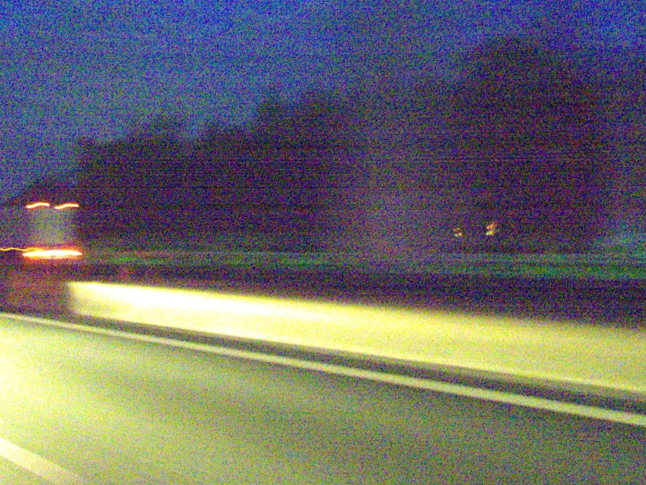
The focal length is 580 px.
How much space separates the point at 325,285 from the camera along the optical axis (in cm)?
848

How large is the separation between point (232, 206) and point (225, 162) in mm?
3974

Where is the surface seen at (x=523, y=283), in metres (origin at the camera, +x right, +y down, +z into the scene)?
(2.77, 0.56, 8.55)

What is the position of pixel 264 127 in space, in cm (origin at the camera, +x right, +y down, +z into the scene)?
(-442, -833, 4292)

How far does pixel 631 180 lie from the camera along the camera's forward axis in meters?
25.1

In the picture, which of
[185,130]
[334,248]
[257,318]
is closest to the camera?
[257,318]

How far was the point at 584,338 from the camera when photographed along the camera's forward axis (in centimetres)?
648

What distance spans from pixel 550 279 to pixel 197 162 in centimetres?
4133

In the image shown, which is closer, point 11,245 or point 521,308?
point 521,308

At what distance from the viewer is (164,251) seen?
144ft

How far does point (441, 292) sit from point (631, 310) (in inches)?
78.9

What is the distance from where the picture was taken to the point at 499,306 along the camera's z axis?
6.98m

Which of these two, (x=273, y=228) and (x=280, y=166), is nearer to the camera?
(x=280, y=166)

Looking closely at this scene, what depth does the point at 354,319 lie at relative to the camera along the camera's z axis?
8.11 m

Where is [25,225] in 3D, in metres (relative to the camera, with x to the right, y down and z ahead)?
(-20.26, -1.13, 37.45)

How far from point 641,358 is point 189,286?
676 centimetres

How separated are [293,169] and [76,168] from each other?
88.9 feet

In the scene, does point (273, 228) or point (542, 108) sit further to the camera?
point (273, 228)

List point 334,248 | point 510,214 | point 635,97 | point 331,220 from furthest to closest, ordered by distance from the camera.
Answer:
point 331,220, point 334,248, point 510,214, point 635,97

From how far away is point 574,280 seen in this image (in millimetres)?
8216

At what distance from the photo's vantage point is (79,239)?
122 feet

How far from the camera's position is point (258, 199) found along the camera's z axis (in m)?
42.8

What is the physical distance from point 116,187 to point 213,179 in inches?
367
